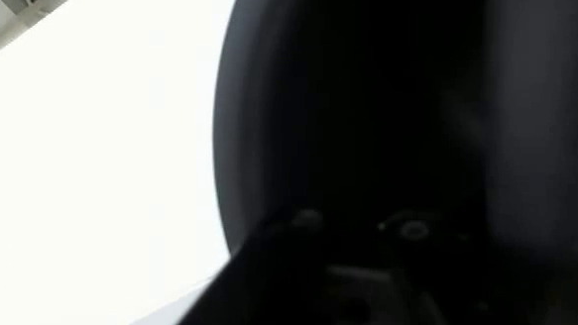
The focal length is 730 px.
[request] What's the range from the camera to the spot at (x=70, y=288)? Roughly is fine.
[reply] 0.44 meters, roughly.
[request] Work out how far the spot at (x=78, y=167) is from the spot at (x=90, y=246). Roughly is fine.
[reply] Best guess: 0.05 meters.
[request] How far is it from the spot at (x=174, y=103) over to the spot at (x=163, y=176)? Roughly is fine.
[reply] Around 0.05 meters.
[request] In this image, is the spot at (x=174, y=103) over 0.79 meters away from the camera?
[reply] no
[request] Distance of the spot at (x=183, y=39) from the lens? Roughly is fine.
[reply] 0.34 meters from the camera.
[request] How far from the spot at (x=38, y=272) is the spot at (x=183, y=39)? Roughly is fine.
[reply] ~0.18 meters
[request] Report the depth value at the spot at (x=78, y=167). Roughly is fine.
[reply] That's 0.39 meters.
